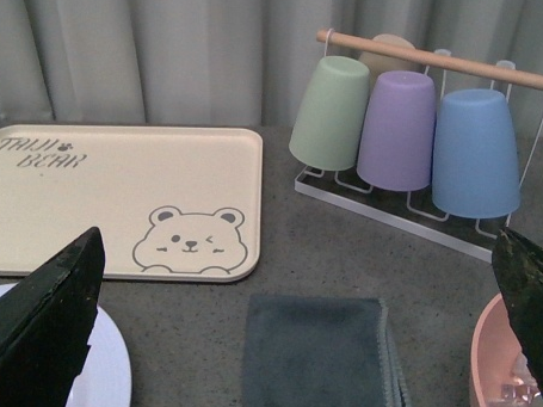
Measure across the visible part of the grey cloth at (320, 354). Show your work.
Actual size ≈ 12.2 cm
Endpoints: (244, 354), (396, 354)
Apparent size = 396 - 244 = 152 px
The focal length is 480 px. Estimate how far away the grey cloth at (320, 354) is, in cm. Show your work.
Depth = focal length × actual size / apparent size = 480 × 12.2 / 152 = 38.5 cm
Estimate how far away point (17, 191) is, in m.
0.578
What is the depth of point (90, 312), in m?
0.093
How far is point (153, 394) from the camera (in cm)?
36.3
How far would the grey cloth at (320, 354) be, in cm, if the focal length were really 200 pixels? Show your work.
Depth = focal length × actual size / apparent size = 200 × 12.2 / 152 = 16.1 cm
